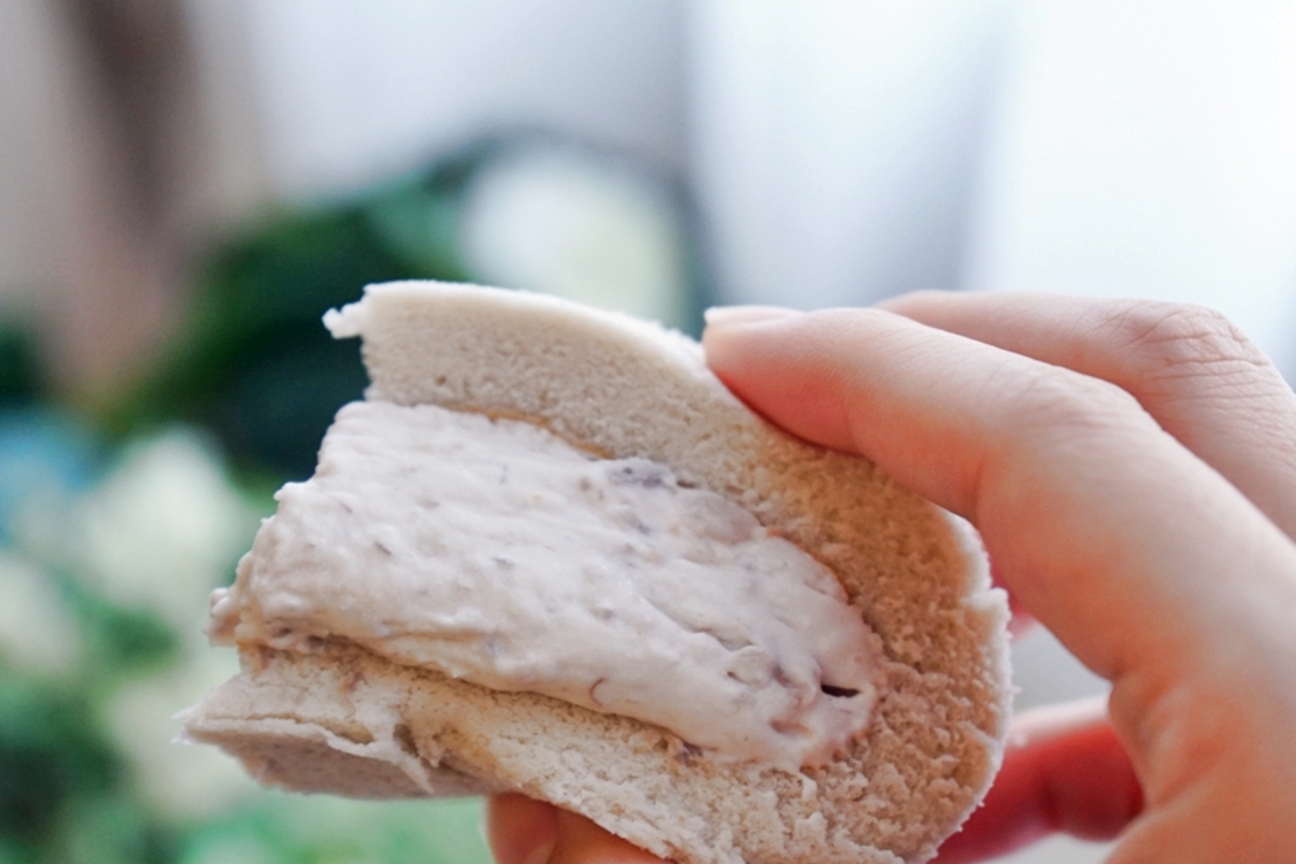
What is the distance between the camera and the taro cake sandwich? A rough figure will do. Answer in a sentence. The depth of the taro cake sandwich is 126 mm.
